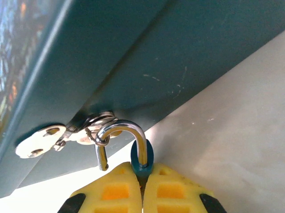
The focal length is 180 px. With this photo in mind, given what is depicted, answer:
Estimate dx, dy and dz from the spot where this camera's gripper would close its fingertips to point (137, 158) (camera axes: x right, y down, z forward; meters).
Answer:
(-0.003, -0.011, -0.009)

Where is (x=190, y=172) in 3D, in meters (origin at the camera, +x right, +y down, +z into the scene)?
(0.025, 0.034, 0.092)

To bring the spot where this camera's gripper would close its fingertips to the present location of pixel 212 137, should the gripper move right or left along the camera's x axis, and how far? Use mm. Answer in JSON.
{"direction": "right", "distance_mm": 33}

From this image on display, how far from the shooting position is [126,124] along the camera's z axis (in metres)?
0.071

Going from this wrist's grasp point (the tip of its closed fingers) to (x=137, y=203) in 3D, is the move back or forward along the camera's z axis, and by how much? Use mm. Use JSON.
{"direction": "back", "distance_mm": 34}

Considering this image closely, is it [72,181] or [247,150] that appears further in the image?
[72,181]

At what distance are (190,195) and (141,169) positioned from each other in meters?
0.026

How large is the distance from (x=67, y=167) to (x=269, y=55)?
0.438 feet

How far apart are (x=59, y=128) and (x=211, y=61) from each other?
0.204 ft

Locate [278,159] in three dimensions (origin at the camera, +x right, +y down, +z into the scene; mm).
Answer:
(53, 20, 68)

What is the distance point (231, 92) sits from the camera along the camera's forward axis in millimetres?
80

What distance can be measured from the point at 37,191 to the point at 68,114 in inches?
9.84

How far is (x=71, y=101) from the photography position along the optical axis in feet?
0.180

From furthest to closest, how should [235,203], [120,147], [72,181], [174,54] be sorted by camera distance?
1. [72,181]
2. [120,147]
3. [235,203]
4. [174,54]

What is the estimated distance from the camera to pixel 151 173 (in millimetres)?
81

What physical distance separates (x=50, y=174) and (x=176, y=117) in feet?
0.314

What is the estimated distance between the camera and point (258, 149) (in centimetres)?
7.2

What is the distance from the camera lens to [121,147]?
12.8 centimetres

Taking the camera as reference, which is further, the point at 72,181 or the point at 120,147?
the point at 72,181

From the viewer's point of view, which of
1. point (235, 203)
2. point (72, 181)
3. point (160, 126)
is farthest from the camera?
point (72, 181)

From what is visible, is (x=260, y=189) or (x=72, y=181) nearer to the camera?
(x=260, y=189)

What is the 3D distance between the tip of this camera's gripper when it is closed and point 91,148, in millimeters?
38

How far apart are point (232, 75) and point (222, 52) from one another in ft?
0.062

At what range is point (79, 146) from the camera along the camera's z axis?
97 mm

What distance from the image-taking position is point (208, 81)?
8.3cm

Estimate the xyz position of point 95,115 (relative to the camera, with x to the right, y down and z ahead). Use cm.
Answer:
(-1.9, 0.3, 7.0)

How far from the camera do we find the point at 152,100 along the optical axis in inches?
3.12
